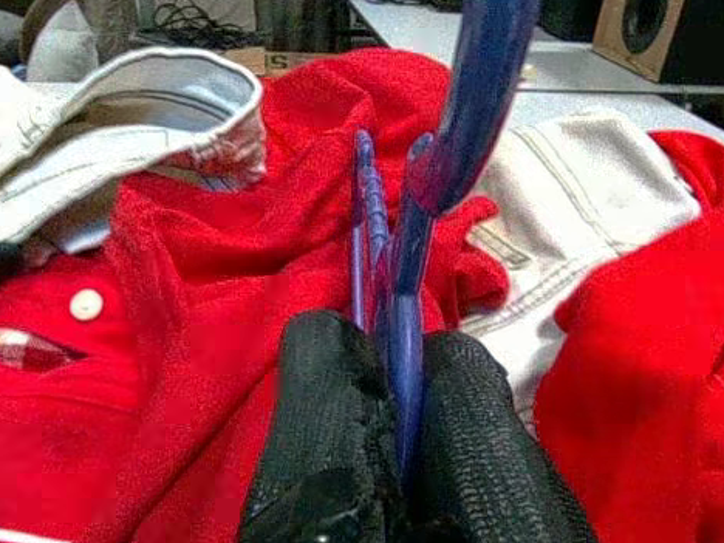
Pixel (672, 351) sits 19 cm from the camera.
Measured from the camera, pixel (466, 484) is 6 cm away.
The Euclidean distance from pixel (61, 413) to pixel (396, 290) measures 15 cm.
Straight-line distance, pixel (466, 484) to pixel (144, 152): 24 cm.
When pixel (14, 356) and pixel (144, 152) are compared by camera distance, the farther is pixel (144, 152).
